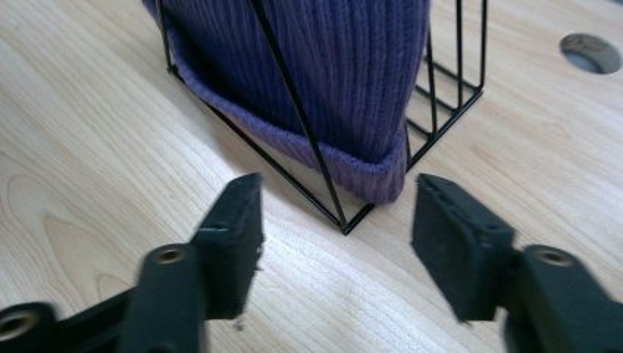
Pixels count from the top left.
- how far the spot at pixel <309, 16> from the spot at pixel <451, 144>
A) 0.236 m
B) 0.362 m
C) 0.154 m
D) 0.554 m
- C
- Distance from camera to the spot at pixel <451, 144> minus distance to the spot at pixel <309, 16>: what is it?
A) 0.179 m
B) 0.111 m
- B
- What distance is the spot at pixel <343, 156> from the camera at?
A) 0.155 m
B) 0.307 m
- A
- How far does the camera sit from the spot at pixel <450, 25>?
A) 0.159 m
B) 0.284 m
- B
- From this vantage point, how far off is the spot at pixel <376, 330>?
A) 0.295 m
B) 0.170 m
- B
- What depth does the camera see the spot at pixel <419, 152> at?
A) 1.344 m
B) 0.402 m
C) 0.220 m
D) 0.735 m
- C
